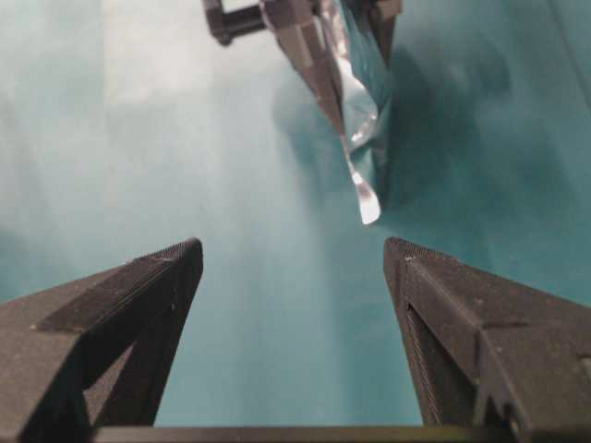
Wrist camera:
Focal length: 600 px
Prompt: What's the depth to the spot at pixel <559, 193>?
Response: 37.3 centimeters

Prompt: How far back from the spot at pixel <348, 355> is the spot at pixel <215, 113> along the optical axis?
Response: 7.5 centimeters

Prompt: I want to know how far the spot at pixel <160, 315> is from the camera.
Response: 12.7 centimeters

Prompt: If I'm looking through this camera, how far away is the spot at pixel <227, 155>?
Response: 43.5 centimeters

